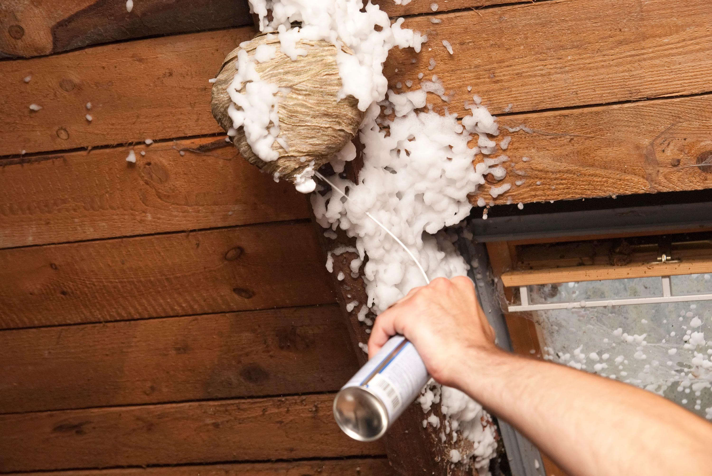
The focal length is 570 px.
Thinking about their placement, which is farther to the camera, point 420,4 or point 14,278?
point 14,278

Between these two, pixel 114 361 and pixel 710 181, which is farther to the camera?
pixel 114 361

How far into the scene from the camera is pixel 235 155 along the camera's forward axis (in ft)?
3.38

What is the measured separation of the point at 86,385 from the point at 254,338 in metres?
0.44

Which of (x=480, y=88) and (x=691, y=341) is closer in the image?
(x=480, y=88)

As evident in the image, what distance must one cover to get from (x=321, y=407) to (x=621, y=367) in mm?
653

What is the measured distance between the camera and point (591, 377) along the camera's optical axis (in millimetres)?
573

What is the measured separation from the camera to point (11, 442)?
1.45 metres

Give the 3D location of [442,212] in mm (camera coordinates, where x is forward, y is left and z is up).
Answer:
(964, -147, 42)

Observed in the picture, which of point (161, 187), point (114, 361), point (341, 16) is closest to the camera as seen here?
point (341, 16)

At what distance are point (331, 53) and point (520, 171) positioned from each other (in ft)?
1.19

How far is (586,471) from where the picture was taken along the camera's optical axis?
52 cm

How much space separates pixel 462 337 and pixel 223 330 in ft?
2.34

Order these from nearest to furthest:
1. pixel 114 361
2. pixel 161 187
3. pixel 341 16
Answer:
1. pixel 341 16
2. pixel 161 187
3. pixel 114 361

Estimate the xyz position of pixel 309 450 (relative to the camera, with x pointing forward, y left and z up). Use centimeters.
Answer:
(137, 11, -51)

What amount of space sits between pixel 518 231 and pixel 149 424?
3.22 feet

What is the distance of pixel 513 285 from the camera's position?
3.61 feet

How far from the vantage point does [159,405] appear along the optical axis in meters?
1.36

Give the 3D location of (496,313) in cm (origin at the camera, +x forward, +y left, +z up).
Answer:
(119, -29, -16)

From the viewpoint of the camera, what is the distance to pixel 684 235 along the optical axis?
1.04m

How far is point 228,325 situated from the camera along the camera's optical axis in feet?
4.08

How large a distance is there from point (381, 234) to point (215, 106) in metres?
0.32

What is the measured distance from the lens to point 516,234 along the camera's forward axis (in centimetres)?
104
